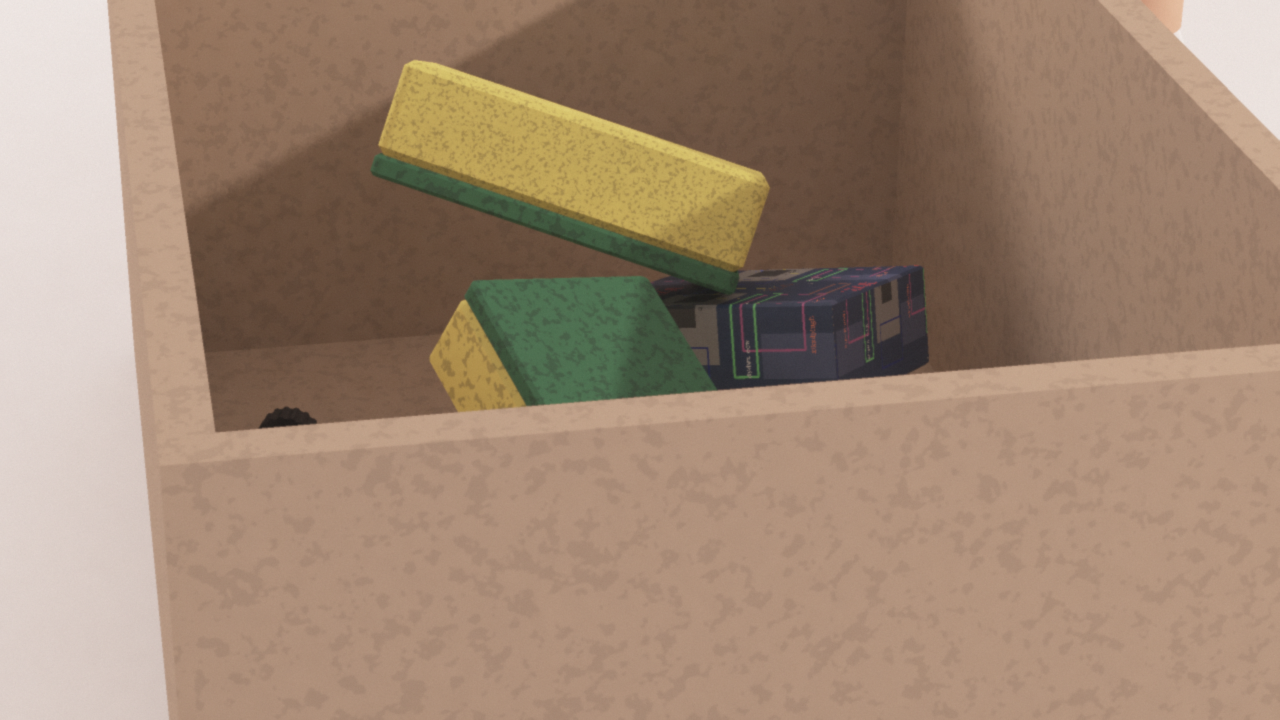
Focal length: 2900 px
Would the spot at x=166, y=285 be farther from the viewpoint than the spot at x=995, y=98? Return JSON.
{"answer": false}
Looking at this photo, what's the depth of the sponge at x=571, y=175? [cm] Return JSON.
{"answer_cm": 75.4}
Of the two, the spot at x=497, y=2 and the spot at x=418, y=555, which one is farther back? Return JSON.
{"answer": "spot at x=497, y=2"}
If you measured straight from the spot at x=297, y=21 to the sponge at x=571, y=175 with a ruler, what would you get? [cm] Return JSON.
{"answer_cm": 16.5}
